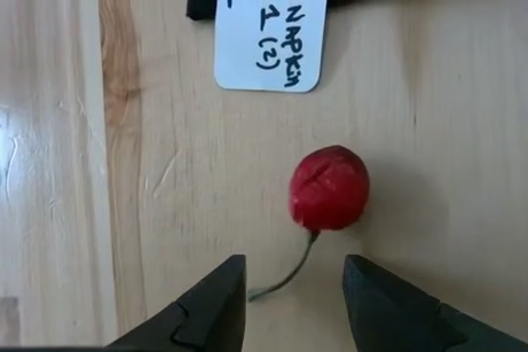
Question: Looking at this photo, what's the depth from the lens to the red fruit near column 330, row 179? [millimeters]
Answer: about 98mm

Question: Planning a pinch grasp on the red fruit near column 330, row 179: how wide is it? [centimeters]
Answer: about 2.1cm

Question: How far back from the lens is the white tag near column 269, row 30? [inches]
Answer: about 4.6in

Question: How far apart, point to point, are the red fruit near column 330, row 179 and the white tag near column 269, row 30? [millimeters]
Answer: about 55mm

